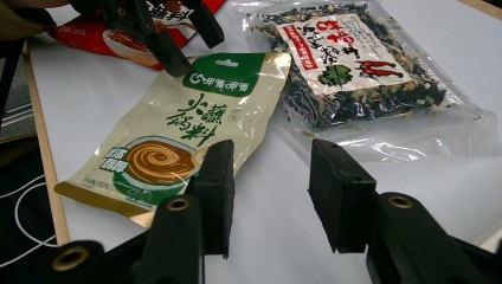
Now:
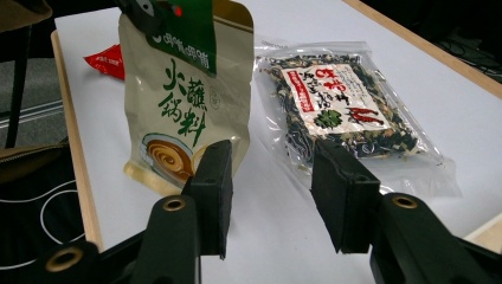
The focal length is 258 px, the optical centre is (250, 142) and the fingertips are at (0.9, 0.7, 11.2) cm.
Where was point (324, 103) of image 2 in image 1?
[330, 58]
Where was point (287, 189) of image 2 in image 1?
[291, 163]
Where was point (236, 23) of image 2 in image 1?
out of view
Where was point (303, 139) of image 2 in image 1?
[307, 100]
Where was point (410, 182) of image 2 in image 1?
[442, 142]
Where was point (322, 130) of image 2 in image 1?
[329, 89]
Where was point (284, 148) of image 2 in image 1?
[284, 113]
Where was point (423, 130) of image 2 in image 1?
[452, 80]
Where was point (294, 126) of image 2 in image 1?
[294, 86]
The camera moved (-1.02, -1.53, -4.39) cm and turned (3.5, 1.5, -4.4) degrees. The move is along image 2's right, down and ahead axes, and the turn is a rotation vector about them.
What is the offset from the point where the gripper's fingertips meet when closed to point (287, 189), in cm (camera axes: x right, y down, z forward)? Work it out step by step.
In image 1: (291, 163)
Lens distortion: small
Corrected for the turn = (291, 163) rotated by (-3.5, -1.5, 4.4) degrees = (282, 182)
Disparity in y = 182 - 189 = -7 px, too small to triangulate
Estimated depth ≈ 25.0 cm
Right of the camera = (x - centre x) × depth / focal length = (287 - 250) × 25.0 / 258 = 3.6 cm
Down from the camera = (y - centre y) × depth / focal length = (189 - 142) × 25.0 / 258 = 4.6 cm
Offset = (right, down, depth) - fingertips = (3.6, 4.6, 25.0) - (0.9, 0.7, 11.2) = (2.7, 3.9, 13.8) cm
Between the fingers? no
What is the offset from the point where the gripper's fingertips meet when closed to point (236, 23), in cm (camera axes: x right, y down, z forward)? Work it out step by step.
In image 1: out of view, so can't triangulate
Estimated depth ≈ 13.5 cm
Right of the camera = (x - centre x) × depth / focal length = (236 - 250) × 13.5 / 258 = -0.7 cm
Down from the camera = (y - centre y) × depth / focal length = (23 - 142) × 13.5 / 258 = -6.2 cm
Offset = (right, down, depth) - fingertips = (-0.7, -6.2, 13.5) - (0.9, 0.7, 11.2) = (-1.6, -6.9, 2.3) cm
Between the fingers? no
